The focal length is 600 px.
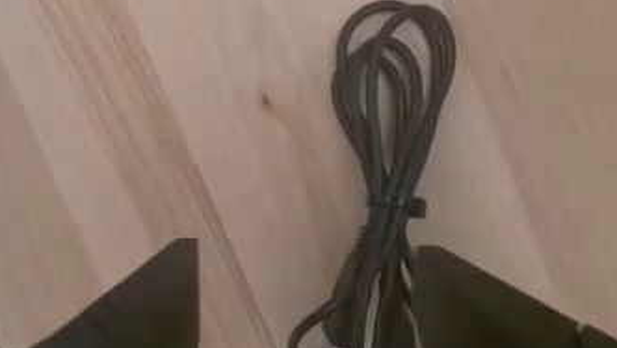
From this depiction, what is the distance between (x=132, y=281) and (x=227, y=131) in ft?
0.41

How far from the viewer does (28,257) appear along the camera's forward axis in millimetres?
204

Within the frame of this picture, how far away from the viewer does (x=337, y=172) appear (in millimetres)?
204

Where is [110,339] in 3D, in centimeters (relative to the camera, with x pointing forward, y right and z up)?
(6.4, -2.1, -1.8)

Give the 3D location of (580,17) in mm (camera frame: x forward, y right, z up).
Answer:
(202, 87, 50)

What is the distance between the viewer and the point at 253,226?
0.20 metres

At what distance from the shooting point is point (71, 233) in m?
0.20

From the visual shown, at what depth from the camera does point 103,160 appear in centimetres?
20.1

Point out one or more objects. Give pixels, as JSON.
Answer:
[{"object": "black cord", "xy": [383, 235]}]

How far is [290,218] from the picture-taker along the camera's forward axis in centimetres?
20.5

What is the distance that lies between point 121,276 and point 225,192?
0.152 ft

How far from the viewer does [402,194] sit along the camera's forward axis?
19.0 centimetres

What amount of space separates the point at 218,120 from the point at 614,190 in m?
0.13

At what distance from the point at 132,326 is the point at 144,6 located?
152 mm

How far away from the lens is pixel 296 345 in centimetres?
20.2
